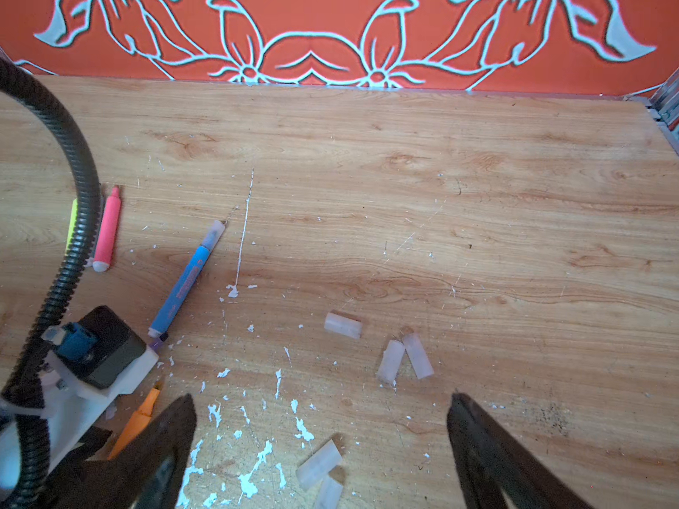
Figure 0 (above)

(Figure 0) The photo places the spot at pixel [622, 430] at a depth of 9.9 inches.
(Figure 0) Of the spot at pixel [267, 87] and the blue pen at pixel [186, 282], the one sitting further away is the spot at pixel [267, 87].
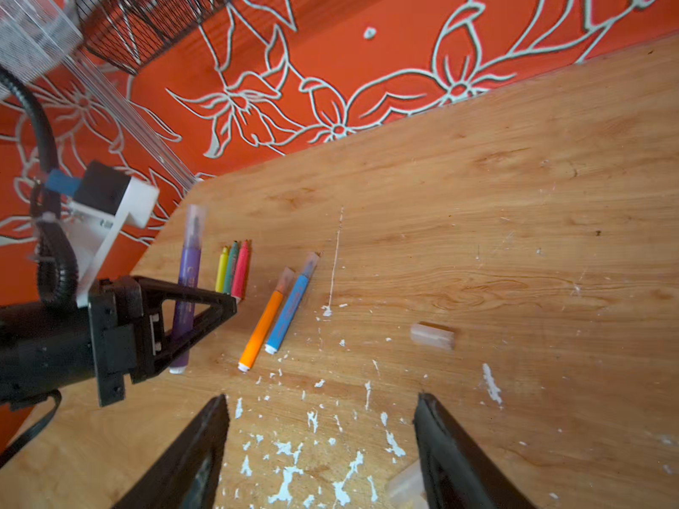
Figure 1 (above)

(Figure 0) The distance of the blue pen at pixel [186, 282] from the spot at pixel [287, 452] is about 7.2 inches.
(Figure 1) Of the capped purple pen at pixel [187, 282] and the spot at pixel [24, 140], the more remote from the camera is the spot at pixel [24, 140].
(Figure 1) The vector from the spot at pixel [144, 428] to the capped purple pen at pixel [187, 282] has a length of 10.1 inches.
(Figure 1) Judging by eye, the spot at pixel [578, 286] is 9.9 inches from the camera.
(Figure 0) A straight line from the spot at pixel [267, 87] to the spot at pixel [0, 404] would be 19.5 inches long.
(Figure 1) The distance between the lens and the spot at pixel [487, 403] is 9.1 inches.
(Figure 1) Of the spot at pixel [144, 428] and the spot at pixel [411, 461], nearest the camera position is the spot at pixel [411, 461].
